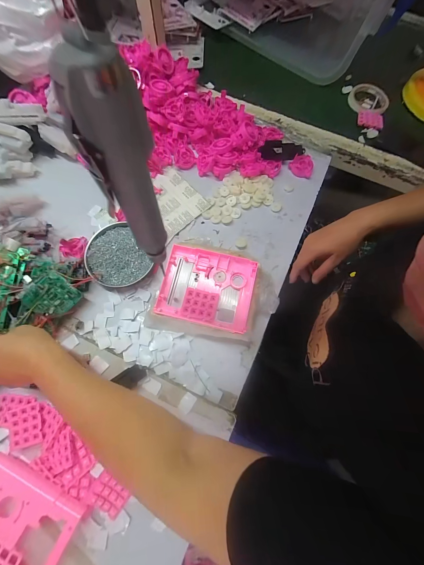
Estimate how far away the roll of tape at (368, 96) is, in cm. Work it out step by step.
Endpoints: (347, 99), (389, 99)
Real span ≈ 10.8 cm
Apparent span = 389 - 347 = 42 px
Focal length ≈ 230 px
Distance from the camera = focal length × real span / apparent span = 230 × 10.8 / 42 = 59.1 cm
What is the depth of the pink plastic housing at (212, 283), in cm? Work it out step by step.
Endpoints: (162, 280), (251, 301)
Real span ≈ 16.7 cm
Apparent span = √((251 - 162)² + (301 - 280)²) = 91 px
Distance from the camera = focal length × real span / apparent span = 230 × 16.7 / 91 = 42.2 cm
